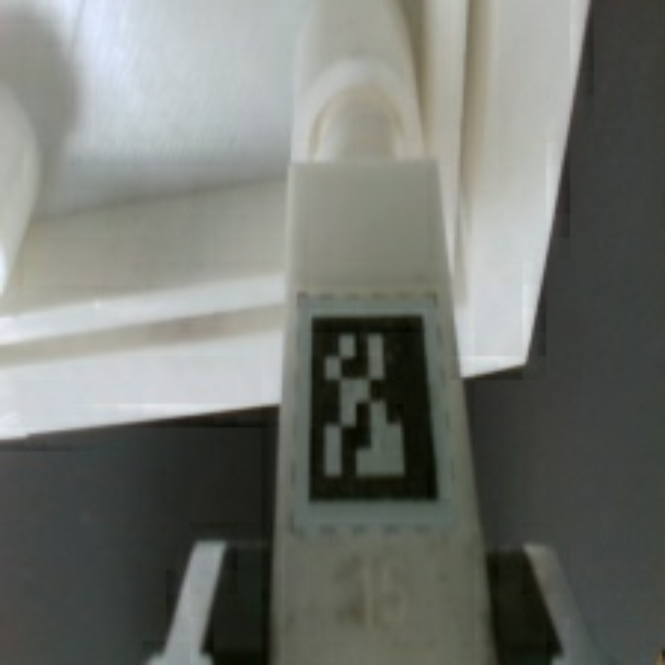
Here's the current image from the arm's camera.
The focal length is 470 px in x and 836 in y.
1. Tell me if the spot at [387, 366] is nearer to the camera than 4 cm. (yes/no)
no
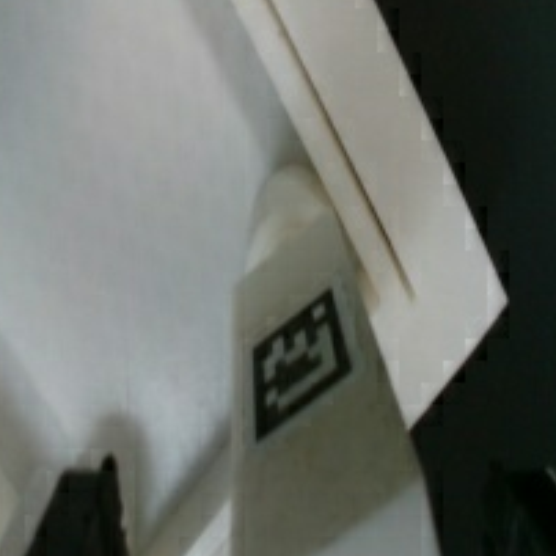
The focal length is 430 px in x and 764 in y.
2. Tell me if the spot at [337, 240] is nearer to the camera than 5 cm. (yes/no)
no
